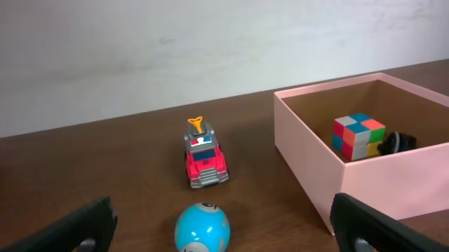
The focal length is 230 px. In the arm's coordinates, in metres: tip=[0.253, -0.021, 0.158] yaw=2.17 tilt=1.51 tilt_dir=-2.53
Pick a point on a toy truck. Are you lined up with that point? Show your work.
Toy truck: pixel (208, 173)
Spot straight below the gripper: below the image
Error right in the image: about -0.042 m
Error up in the image: about 0.185 m
Image right, in the arm's axes = (cos(yaw), sin(yaw)) = (cos(2.17), sin(2.17)) = (-0.564, 0.826)
Image up, in the arm's axes = (-sin(yaw), cos(yaw)) = (-0.826, -0.564)
Move = error right * image right + error up * image up = -0.042 * (-0.564, 0.826) + 0.185 * (-0.826, -0.564) = (-0.129, -0.139) m
New position = tip + move = (0.253, -0.021) + (-0.129, -0.139) = (0.124, -0.160) m
Distance to move = sqrt((-0.129)^2 + (-0.139)^2) = 0.190 m
Lined up (within 0.02 m)? 0.190 >= 0.02, so no
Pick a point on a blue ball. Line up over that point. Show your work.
Blue ball: pixel (203, 229)
Spot straight below the gripper: below the image
Error right in the image: about -0.036 m
Error up in the image: about 0.079 m
Image right, in the arm's axes = (cos(yaw), sin(yaw)) = (cos(2.17), sin(2.17)) = (-0.564, 0.826)
Image up, in the arm's axes = (-sin(yaw), cos(yaw)) = (-0.826, -0.564)
Move = error right * image right + error up * image up = -0.036 * (-0.564, 0.826) + 0.079 * (-0.826, -0.564) = (-0.045, -0.074) m
New position = tip + move = (0.253, -0.021) + (-0.045, -0.074) = (0.208, -0.095) m
Distance to move = sqrt((-0.045)^2 + (-0.074)^2) = 0.087 m
Lined up before moving (within 0.02 m)? 0.087 >= 0.02, so no
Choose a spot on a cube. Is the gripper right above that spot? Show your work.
Cube: pixel (359, 131)
Spot straight below the gripper: below the image
Error right in the image: about 0.184 m
Error up in the image: about 0.217 m
Image right, in the arm's axes = (cos(yaw), sin(yaw)) = (cos(2.17), sin(2.17)) = (-0.564, 0.826)
Image up, in the arm's axes = (-sin(yaw), cos(yaw)) = (-0.826, -0.564)
Move = error right * image right + error up * image up = 0.184 * (-0.564, 0.826) + 0.217 * (-0.826, -0.564) = (-0.283, 0.030) m
New position = tip + move = (0.253, -0.021) + (-0.283, 0.030) = (-0.030, 0.009) m
Distance to move = sqrt((-0.283)^2 + 0.030^2) = 0.285 m
Lined up (within 0.02 m)? 0.285 >= 0.02, so no
